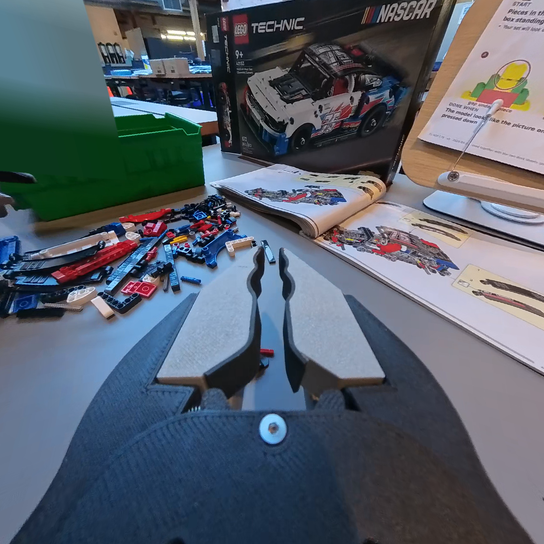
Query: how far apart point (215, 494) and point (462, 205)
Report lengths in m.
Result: 0.508 m
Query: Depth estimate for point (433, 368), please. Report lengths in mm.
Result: 183 mm
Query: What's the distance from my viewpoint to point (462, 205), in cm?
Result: 39.0 cm
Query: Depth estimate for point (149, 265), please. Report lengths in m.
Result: 0.276 m
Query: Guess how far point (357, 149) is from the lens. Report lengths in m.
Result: 0.435 m
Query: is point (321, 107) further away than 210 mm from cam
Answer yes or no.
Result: Yes
